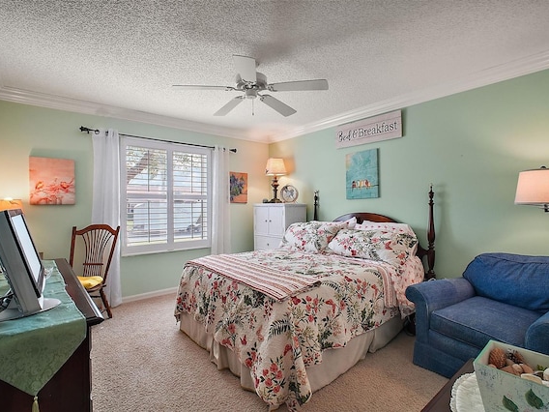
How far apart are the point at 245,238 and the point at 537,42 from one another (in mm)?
4146

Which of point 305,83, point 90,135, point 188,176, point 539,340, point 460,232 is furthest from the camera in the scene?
point 188,176

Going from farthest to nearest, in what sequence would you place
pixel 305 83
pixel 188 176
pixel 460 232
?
pixel 188 176 → pixel 460 232 → pixel 305 83

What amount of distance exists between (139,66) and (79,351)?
8.01 ft

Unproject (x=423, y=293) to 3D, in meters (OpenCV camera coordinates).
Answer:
(1.15, 0.68, 2.26)

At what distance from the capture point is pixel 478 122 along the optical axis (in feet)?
9.55

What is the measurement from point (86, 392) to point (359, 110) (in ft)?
12.6

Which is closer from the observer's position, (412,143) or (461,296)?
(461,296)

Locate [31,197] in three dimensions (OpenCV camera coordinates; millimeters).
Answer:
(-2716, -92, 3140)

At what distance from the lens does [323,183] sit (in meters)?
4.39

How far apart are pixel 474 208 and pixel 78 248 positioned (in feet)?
14.5

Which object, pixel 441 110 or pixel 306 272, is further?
pixel 441 110

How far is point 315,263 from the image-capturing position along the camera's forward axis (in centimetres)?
279

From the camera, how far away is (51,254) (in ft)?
10.7

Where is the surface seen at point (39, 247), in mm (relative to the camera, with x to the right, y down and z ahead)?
(-2680, 466, 3202)

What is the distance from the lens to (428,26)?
6.86 feet

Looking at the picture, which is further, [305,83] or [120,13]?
[305,83]

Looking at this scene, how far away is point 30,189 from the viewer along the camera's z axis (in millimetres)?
3140

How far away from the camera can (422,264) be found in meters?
3.24

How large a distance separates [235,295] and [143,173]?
260cm

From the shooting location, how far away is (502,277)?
7.78 ft

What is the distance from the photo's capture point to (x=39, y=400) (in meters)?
0.90

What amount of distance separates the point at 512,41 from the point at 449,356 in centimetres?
245
